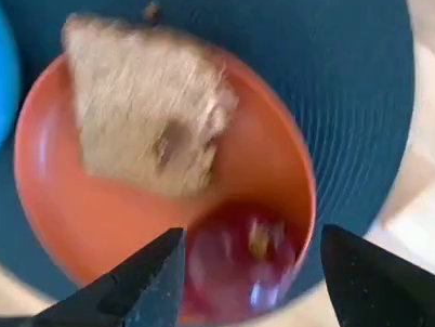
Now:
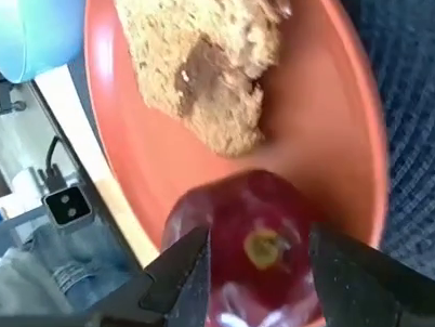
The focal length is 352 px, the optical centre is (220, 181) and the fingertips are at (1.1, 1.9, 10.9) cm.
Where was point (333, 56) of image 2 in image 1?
[259, 116]
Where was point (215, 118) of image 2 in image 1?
[176, 171]
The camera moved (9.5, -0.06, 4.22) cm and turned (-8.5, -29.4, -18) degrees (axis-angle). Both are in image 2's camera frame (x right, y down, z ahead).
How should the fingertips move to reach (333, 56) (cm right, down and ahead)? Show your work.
Match in image 1: (259, 116)
Lens distortion: small
With the camera's turn undone = (259, 116) rotated by (8.5, 29.4, 18) degrees = (513, 91)
Shift in x = 513 - 333 = 180 px
Pixels from centre = 513 - 220 = 293 px
Depth = (focal length * move right - pixels from centre * move ahead) / shift = (352 * 9.5 - 293 * 4.22) / 180 = (3344 - 1236.46) / 180 = 2107.54 / 180 = 11.7 cm
Right of the camera = (x - centre x) * depth / focal length = (333 - 220) * 11.7 / 352 = 3.8 cm
Down from the camera = (y - centre y) * depth / focal length = (56 - 181) * 11.7 / 352 = -4.2 cm
Offset = (right, down, depth) - fingertips = (3.8, -4.2, 11.7) - (1.1, 1.9, 10.9) = (2.7, -6.1, 0.8) cm
Between the fingers? no
